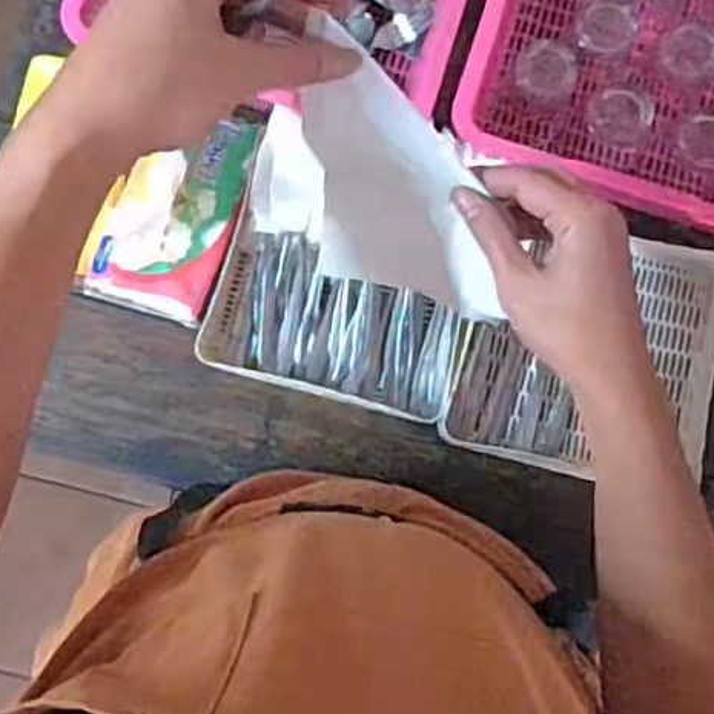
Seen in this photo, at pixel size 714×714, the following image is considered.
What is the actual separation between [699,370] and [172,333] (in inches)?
18.15

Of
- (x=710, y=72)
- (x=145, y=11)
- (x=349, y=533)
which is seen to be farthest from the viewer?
(x=710, y=72)

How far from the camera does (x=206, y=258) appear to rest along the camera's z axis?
76.0 centimetres

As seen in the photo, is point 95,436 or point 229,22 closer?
point 229,22

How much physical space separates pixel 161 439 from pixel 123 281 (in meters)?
0.145

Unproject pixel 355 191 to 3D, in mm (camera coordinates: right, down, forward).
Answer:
(-1, -95, 497)

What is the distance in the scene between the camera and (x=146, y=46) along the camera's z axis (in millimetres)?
358

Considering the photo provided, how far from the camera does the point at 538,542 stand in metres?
0.741

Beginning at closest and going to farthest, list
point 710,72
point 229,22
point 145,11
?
point 145,11 < point 229,22 < point 710,72

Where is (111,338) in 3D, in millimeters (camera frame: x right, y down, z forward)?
(-218, -17, 781)

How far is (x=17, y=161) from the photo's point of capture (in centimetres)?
35.1

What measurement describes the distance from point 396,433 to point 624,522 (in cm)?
34.4

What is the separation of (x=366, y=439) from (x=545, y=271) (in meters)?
0.348

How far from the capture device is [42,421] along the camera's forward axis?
785mm

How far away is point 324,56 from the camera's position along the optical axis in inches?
15.96

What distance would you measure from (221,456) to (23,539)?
0.188 m

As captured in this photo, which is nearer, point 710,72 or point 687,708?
point 687,708

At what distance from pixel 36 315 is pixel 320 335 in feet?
1.285

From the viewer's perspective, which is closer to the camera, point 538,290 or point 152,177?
point 538,290

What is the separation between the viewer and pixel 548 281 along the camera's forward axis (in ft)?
1.527

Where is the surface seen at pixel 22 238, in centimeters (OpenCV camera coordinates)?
(-13.6, -4.8, 35.6)

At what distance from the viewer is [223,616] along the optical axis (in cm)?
35.3

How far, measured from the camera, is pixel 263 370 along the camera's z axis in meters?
0.758
